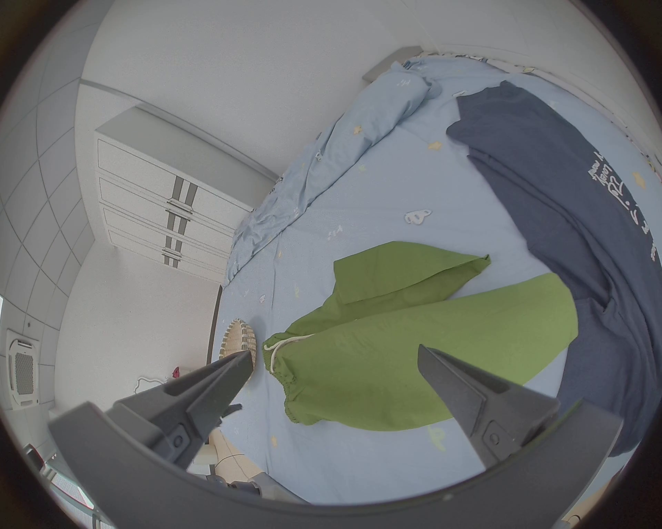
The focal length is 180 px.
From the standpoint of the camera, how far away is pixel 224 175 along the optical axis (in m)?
1.224

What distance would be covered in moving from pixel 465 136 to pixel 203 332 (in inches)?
152.00

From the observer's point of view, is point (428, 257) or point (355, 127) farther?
point (355, 127)

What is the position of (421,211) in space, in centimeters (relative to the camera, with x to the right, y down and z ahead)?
(17.1, -9.9, 30.6)

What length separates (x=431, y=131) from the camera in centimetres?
33.9

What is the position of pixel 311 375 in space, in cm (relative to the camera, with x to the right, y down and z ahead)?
(-3.8, 21.9, 32.0)

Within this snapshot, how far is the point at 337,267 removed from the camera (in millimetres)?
367

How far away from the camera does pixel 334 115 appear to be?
1162mm

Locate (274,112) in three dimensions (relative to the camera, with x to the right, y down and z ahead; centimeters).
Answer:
(-44.3, -120.3, 111.2)

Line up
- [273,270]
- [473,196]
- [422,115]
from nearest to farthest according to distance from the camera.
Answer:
[473,196], [422,115], [273,270]

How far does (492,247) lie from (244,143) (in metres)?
1.804

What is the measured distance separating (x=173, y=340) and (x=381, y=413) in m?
3.547

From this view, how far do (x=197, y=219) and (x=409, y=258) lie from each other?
1.699 metres

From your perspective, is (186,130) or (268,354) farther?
(186,130)

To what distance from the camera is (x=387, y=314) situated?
8.55 inches

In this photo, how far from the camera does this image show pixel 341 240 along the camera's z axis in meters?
0.447

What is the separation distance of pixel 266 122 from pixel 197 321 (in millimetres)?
3254

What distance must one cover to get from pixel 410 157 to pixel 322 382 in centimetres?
52.6

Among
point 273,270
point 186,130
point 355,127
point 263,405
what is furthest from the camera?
point 186,130

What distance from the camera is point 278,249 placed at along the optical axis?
0.713 meters

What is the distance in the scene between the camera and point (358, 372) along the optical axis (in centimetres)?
26.0

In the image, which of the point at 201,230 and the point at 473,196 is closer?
the point at 473,196

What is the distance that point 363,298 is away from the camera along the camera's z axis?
0.318 metres
